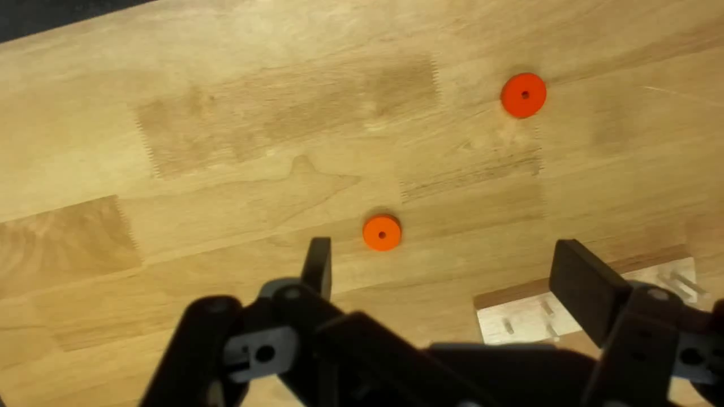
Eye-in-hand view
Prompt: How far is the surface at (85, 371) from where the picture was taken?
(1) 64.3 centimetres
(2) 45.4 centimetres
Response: 2

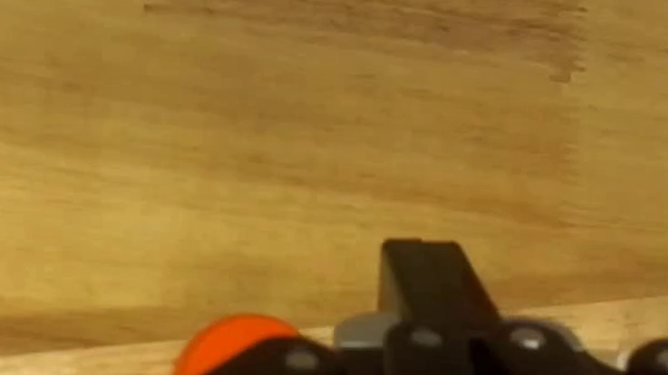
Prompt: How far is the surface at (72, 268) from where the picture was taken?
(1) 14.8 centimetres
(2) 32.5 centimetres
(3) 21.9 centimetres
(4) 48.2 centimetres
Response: 3

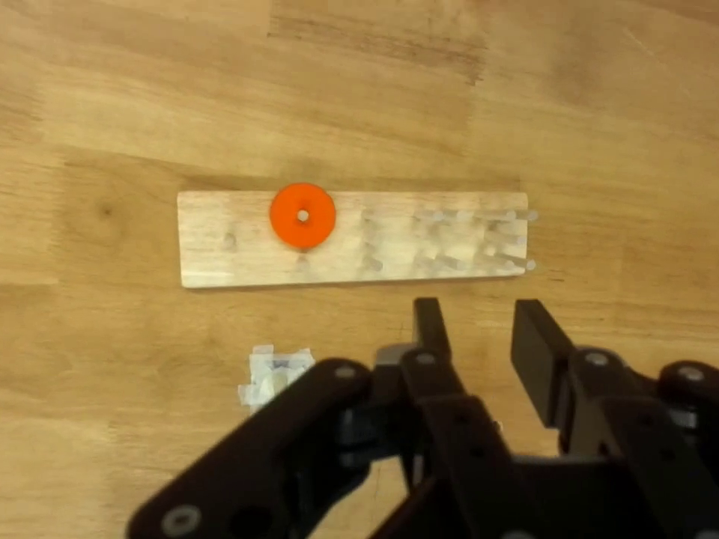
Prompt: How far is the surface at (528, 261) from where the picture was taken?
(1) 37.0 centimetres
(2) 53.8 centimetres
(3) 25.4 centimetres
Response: 1

